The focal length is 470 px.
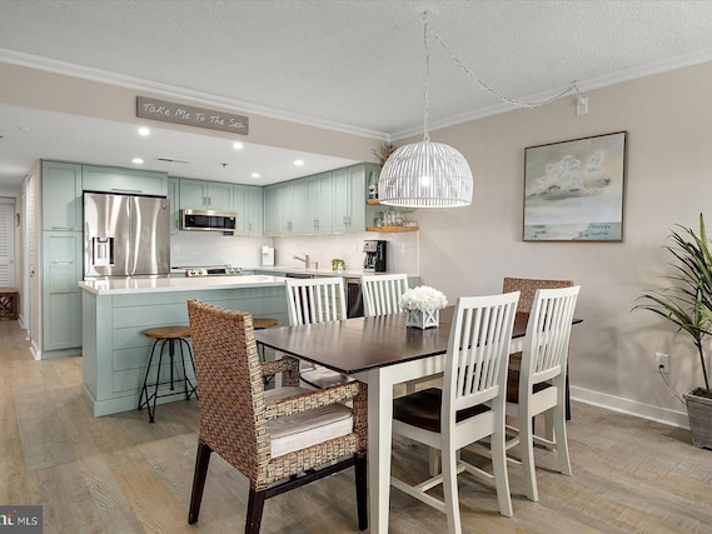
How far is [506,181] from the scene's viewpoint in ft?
13.6

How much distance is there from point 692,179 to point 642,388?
1.48 metres

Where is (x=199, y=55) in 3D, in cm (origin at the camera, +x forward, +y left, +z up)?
(311, 104, 141)

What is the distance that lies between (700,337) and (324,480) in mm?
2499

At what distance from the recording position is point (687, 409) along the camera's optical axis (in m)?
2.90

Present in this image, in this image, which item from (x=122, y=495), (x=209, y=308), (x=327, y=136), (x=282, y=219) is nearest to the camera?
(x=209, y=308)

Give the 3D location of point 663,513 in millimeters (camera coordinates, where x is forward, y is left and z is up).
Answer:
(2114, -1397, -1119)

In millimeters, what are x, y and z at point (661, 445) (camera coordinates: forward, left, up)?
(2849, -1869, -1095)

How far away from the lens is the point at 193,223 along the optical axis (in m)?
6.19

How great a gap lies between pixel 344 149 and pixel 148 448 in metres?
3.37

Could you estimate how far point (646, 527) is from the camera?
2.01 meters

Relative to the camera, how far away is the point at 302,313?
10.0ft

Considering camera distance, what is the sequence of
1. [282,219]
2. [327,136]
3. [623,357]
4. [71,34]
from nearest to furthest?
[71,34], [623,357], [327,136], [282,219]

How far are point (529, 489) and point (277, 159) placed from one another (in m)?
3.90

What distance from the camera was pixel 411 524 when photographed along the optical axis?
79.4 inches

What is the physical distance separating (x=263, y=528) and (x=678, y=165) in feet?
11.0

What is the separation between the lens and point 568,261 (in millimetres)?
3724

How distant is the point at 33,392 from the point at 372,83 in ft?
12.2

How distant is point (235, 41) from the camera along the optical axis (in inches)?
114

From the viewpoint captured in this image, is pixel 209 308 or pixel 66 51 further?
pixel 66 51

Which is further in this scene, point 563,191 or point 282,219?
point 282,219

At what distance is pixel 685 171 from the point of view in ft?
10.2
